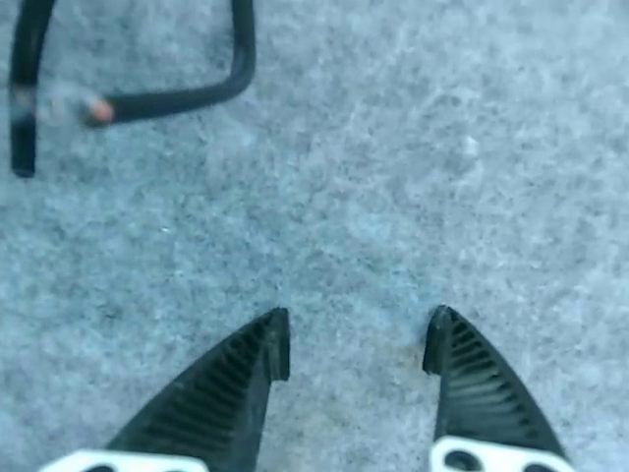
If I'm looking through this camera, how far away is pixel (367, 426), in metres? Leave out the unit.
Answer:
0.122
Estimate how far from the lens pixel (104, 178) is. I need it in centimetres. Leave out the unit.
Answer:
11.2
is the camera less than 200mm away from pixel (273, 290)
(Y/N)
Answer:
Y
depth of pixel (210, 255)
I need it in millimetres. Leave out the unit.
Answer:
115
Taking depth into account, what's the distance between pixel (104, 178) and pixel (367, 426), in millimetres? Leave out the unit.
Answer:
95
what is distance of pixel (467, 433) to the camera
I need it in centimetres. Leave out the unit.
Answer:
7.7
